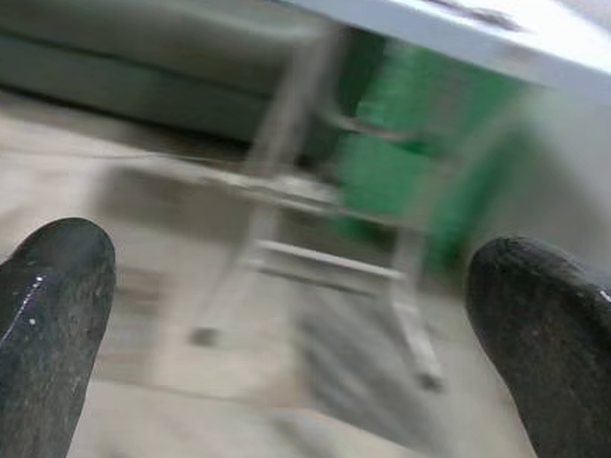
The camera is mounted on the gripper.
<question>depth from camera for the surface at (x=84, y=343)</question>
<answer>Somewhere near 3.4 inches.</answer>
<question>Find the depth of the surface at (x=593, y=364).</question>
<answer>Close to 2.9 inches.</answer>
<question>How much distance separates the camera from the surface at (x=555, y=357)?</question>
<answer>Estimated at 3.2 inches.</answer>
<question>Is the surface at (x=534, y=422) farther from the camera than the surface at (x=155, y=417), or is it the other way around?</question>
<answer>The surface at (x=155, y=417), it's more distant.</answer>
<question>quick q: the surface at (x=493, y=326) farther from cam than the surface at (x=579, y=363)?</question>
<answer>Yes</answer>
